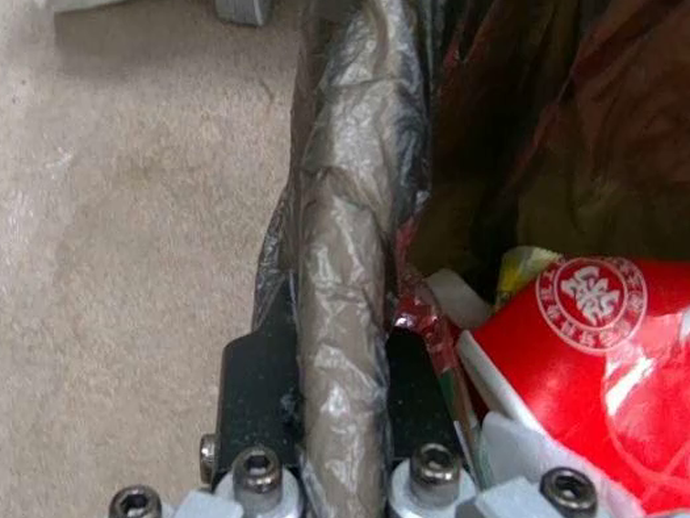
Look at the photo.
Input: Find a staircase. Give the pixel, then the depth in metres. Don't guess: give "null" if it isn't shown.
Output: null
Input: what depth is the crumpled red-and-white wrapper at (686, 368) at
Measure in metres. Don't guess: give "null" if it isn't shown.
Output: 0.228
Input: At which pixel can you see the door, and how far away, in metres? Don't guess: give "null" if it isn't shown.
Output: null
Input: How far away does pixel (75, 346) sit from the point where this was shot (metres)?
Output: 0.509
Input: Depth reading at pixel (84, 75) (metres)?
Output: 0.659
